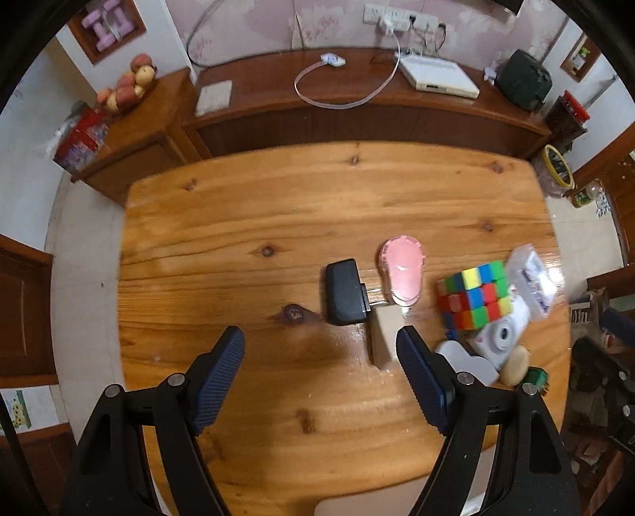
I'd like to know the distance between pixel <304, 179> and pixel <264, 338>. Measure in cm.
17.2 centimetres

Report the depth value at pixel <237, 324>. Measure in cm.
Roughly 22.3 centimetres from the viewpoint.

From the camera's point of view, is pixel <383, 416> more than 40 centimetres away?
Nope.

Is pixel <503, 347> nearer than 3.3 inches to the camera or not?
Nope.

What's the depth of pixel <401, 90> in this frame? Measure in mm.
Looks like 654 millimetres.

